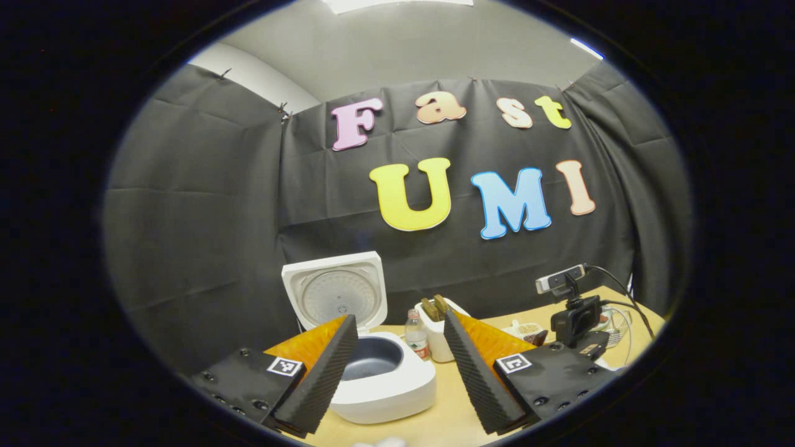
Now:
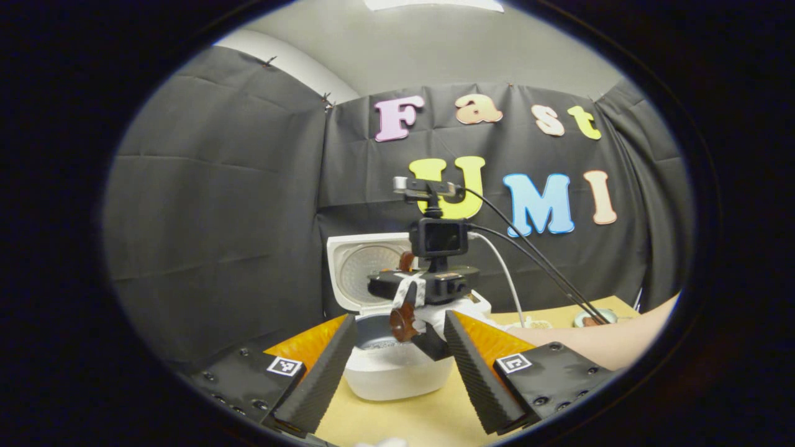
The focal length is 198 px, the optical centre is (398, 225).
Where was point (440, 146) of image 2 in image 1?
[401, 150]
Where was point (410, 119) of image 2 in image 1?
[368, 124]
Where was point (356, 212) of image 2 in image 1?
[318, 229]
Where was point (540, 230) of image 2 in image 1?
[516, 228]
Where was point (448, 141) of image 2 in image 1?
[409, 143]
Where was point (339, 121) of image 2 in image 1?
[295, 132]
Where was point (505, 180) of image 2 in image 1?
[473, 180]
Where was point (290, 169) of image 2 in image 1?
[246, 189]
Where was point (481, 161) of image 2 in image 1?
[445, 162]
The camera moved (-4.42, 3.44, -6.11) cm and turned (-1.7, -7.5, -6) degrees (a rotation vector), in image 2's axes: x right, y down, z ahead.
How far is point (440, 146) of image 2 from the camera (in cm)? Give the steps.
In image 1: (401, 150)
Lens distortion: too large to triangulate
Estimated depth: about 91.7 cm
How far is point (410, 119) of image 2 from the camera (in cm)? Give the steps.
In image 1: (368, 124)
Lens distortion: too large to triangulate
Estimated depth: about 96.4 cm
